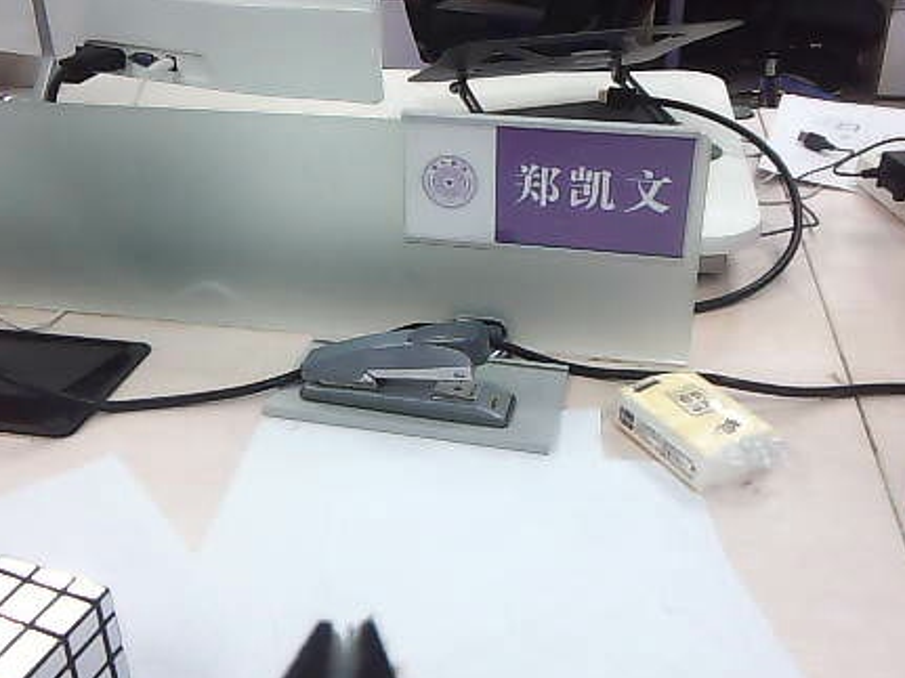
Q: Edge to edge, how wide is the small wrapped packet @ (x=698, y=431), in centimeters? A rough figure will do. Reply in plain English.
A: The small wrapped packet @ (x=698, y=431) is roughly 5 centimeters across.
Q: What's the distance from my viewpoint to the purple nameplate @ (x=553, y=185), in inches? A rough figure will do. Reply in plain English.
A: From the viewpoint of this photo, the purple nameplate @ (x=553, y=185) is 23 inches away.
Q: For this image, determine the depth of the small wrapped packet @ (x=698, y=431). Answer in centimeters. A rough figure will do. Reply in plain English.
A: The camera sees the small wrapped packet @ (x=698, y=431) at a depth of 53 centimeters.
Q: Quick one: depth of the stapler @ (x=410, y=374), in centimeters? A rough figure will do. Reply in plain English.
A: From where the picture was taken, the stapler @ (x=410, y=374) is about 58 centimeters away.
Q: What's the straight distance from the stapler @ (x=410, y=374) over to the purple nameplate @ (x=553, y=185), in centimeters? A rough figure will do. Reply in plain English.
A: Straight-line distance, the stapler @ (x=410, y=374) to the purple nameplate @ (x=553, y=185): 15 centimeters.
